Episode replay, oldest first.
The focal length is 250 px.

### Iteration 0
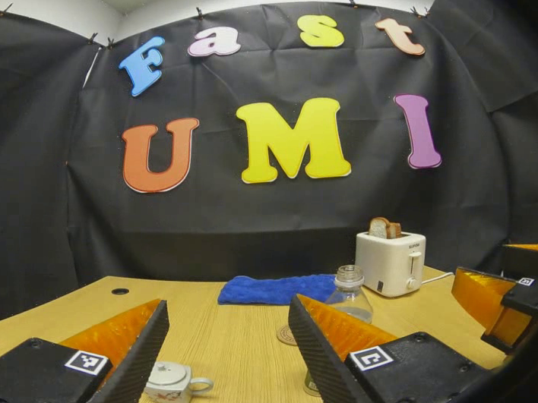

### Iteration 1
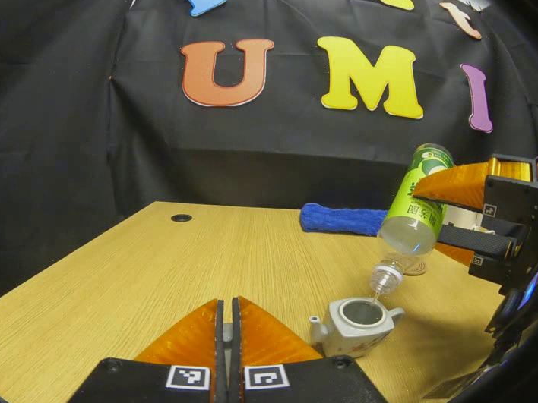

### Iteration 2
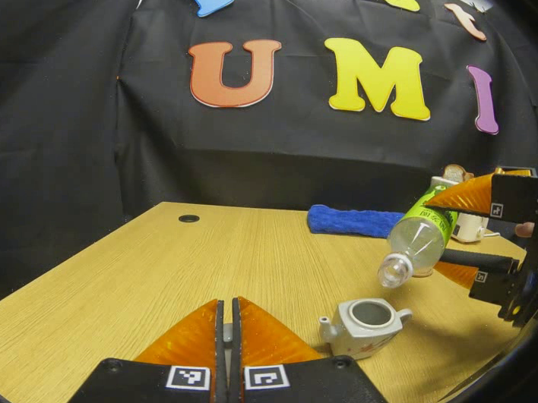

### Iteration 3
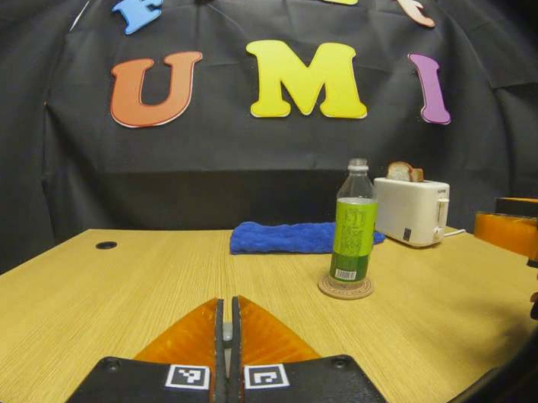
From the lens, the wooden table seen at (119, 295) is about 27.4 centimetres away.
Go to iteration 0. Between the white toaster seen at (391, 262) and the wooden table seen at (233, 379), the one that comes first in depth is the wooden table.
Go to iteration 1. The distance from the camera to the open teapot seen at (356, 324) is 16.8 centimetres.
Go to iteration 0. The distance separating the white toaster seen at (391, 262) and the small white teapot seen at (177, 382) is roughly 46.0 centimetres.
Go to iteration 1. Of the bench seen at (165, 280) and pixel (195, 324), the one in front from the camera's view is pixel (195, 324).
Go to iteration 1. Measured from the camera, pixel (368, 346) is 16.5 centimetres away.
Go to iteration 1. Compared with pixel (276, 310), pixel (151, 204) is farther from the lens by 43.1 centimetres.
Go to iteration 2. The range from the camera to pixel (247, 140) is 67.8 centimetres.
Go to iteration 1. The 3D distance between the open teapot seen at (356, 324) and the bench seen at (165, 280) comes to 25.6 centimetres.
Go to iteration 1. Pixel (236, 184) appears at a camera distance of 71.0 centimetres.
